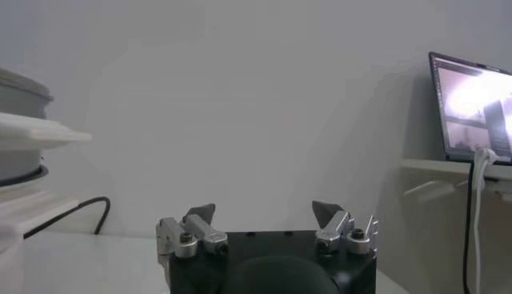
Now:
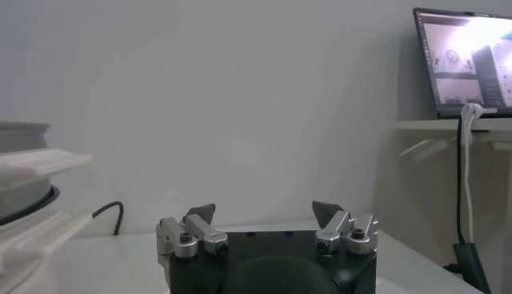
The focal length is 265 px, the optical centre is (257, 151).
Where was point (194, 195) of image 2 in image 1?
[187, 203]
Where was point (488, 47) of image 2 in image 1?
[498, 100]
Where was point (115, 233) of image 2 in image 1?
[96, 232]
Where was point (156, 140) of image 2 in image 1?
[158, 140]
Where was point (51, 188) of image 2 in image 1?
[39, 167]
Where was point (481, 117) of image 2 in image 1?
[494, 163]
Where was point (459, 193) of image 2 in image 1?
[466, 240]
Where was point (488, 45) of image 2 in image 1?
[498, 99]
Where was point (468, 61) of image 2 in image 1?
[478, 110]
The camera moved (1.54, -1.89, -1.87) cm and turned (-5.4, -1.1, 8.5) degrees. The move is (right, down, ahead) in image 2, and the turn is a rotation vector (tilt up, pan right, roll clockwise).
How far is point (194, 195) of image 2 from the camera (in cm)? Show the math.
Match in image 1: (187, 203)
Lens distortion: small
With the camera's turn undone = (187, 203) rotated by (5.4, 1.1, -8.5) degrees = (200, 187)
Disparity in y = 187 - 195 = -8 px, too small to triangulate
Depth ≈ 54.9 cm
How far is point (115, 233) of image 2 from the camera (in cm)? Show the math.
Match in image 1: (96, 232)
Lens distortion: small
With the camera's turn undone = (96, 232) rotated by (5.4, 1.1, -8.5) degrees = (119, 226)
Disparity in y = 226 - 233 = -7 px, too small to triangulate
Depth ≈ 52.3 cm
